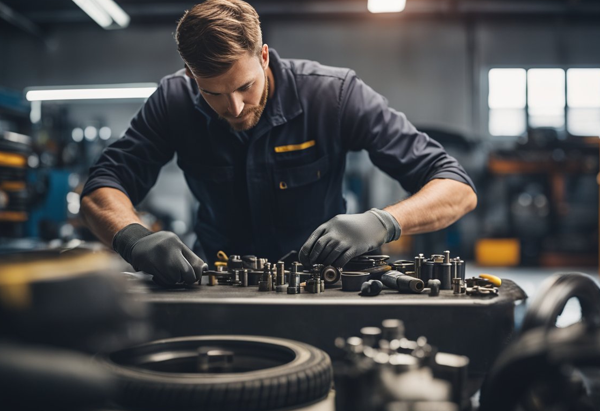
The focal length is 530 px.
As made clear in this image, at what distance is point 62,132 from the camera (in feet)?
24.9

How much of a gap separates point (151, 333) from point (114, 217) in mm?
744

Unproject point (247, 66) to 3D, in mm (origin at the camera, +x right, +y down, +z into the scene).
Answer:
(-135, -356, 1358)

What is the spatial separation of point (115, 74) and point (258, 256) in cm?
732

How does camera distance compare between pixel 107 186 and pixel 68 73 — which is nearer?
pixel 107 186

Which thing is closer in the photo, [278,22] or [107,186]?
[107,186]

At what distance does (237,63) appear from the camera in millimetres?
1333

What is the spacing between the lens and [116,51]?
8101 mm

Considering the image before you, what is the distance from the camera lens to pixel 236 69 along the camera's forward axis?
52.7 inches

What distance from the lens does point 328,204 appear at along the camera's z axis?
1.71 m

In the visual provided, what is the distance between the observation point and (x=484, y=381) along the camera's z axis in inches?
26.7

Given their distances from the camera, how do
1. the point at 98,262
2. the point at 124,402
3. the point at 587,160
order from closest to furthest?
the point at 98,262
the point at 124,402
the point at 587,160

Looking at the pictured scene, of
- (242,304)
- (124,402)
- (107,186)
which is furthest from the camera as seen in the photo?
(107,186)

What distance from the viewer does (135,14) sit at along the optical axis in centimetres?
786

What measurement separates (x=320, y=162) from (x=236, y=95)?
14.9 inches

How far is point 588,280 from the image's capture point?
28.6 inches

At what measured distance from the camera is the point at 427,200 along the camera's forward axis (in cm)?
138

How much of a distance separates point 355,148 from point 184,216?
6481mm

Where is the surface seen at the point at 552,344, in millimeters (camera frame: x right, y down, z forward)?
(225, 124, 473)

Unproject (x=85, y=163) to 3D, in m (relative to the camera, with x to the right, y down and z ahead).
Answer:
(-2.98, -0.59, 7.37)

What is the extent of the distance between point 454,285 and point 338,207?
0.94m

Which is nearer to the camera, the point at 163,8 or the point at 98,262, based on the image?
the point at 98,262

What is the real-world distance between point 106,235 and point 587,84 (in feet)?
26.6
